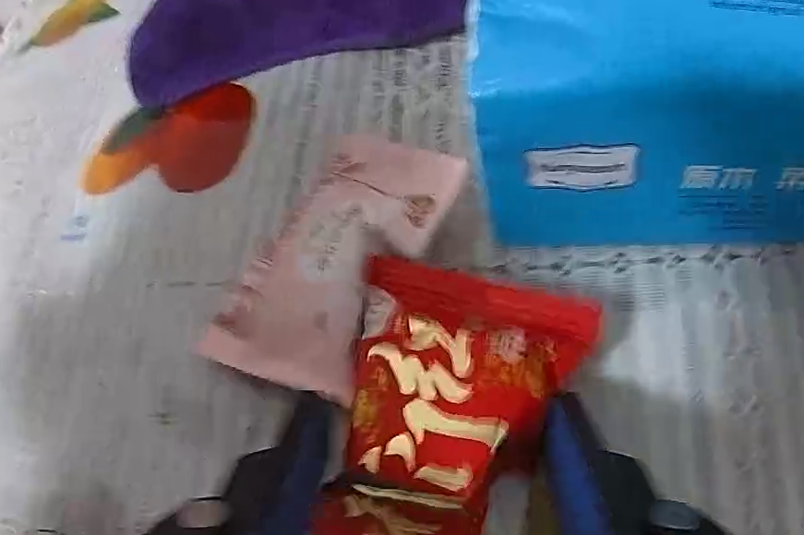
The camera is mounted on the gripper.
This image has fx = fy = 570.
**9 centimetres: is the red snack packet @ (461, 359) wider than that?**
no

**What is the distance between the camera and the blue tissue pack @ (691, 64)? [cm]**
around 9.7 centimetres

**From where this photo was taken, how far away is the red snack packet @ (461, 359)? [cm]**
around 11.1 centimetres

